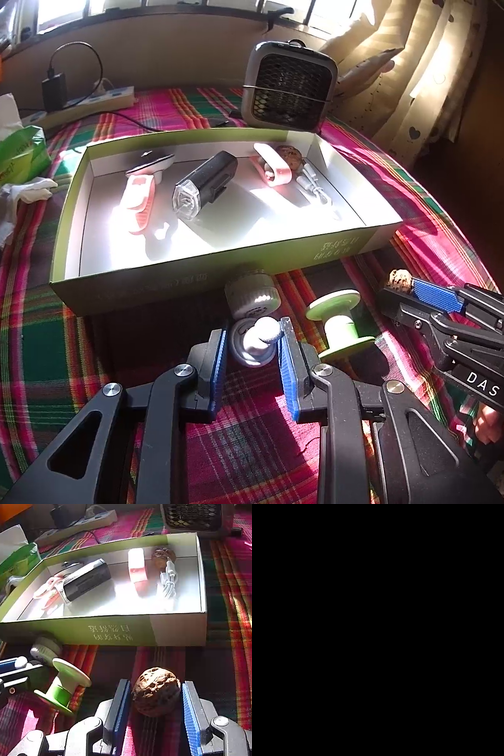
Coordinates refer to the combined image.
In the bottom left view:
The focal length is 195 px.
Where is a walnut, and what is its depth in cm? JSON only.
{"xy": [157, 691], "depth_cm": 10.7}
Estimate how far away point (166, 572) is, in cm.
20.3
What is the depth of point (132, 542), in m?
0.230
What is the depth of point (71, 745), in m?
0.063
